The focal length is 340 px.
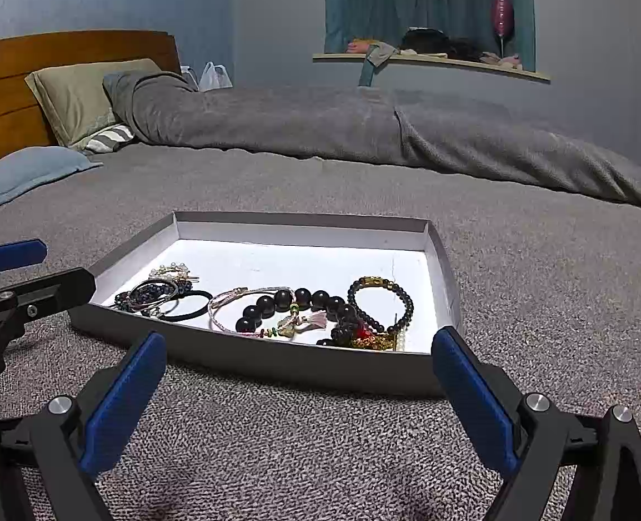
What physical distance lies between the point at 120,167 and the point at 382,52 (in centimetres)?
185.6

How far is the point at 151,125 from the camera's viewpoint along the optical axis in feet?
3.267

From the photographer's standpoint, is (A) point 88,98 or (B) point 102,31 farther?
(B) point 102,31

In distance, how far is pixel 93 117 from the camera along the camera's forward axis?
984 millimetres

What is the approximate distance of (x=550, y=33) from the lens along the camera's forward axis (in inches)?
56.96

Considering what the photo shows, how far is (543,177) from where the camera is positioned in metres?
0.569

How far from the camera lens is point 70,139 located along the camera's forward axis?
94.3 centimetres

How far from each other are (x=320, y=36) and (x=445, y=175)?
194.4 centimetres

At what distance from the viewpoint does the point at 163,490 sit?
0.122m

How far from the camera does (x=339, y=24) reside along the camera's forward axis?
192.0 cm

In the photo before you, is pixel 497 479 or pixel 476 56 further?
pixel 476 56

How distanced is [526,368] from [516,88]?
2240 mm

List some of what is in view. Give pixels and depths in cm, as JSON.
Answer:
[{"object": "olive pillow", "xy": [88, 98], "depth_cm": 96.6}]

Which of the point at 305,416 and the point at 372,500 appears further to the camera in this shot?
the point at 305,416

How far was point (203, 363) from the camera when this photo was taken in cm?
20.6

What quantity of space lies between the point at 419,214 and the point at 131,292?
1.197 feet

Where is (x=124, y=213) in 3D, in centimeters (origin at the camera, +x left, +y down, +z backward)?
(30.8, -7.1, -47.3)

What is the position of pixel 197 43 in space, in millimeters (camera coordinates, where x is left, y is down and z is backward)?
(788, -1415, -1810)
